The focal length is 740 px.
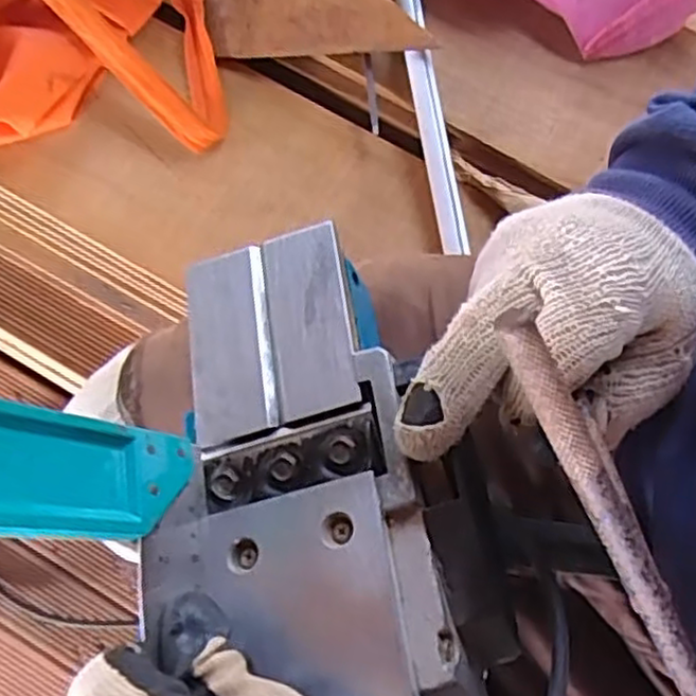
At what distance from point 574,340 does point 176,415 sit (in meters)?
0.222

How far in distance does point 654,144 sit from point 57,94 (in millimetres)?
463

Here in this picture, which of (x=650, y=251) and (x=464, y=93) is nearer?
(x=650, y=251)

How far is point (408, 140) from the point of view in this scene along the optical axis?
0.598 m

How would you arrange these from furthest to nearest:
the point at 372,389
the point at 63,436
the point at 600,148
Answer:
the point at 600,148 > the point at 372,389 > the point at 63,436

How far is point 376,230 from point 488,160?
0.348 ft

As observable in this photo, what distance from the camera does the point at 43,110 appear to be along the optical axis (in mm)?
588

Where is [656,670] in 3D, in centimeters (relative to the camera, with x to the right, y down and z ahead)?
(13.9, 14.4, 32.1)

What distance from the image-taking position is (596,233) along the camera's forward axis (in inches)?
10.57

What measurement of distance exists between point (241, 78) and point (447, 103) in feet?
0.560

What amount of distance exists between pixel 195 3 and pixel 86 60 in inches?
4.06

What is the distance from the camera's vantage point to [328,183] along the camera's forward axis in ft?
1.920

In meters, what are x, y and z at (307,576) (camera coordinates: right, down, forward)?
(-0.013, 0.086, 0.289)

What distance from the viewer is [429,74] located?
1.848ft

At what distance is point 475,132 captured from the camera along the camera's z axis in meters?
0.568

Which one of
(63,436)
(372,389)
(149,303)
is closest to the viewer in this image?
(63,436)

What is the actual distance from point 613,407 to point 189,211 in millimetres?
404

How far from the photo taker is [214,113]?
599mm

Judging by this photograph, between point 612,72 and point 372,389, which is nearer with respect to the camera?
point 372,389

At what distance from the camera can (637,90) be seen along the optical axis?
0.575 metres

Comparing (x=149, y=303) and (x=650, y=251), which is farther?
(x=149, y=303)

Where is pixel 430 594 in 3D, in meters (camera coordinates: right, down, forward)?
(0.032, 0.090, 0.273)

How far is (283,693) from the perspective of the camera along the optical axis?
0.245 m
